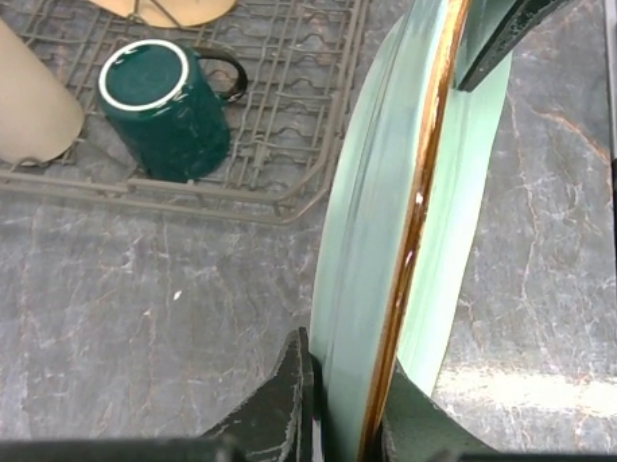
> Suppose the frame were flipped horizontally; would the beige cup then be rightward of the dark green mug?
yes
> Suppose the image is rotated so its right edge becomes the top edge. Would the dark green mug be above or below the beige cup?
above
